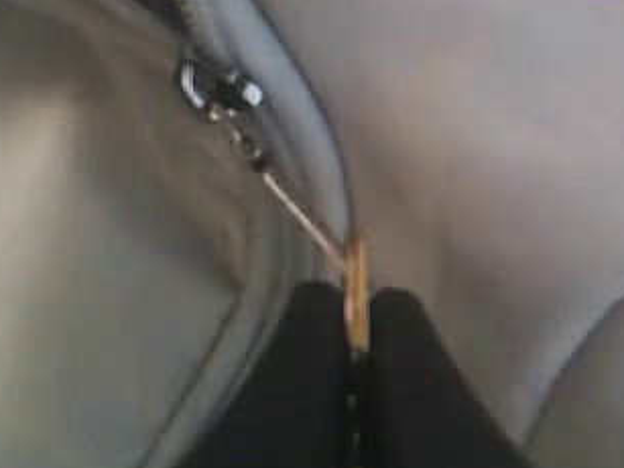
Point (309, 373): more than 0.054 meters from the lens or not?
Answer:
Yes
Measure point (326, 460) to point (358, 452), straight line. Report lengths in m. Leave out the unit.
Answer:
0.021
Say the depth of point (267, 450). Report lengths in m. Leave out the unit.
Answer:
0.084
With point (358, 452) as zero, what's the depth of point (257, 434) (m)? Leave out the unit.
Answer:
-0.022
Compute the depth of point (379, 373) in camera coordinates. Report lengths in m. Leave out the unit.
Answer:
0.099
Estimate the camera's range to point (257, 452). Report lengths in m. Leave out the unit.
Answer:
0.084
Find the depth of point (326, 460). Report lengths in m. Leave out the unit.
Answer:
0.088
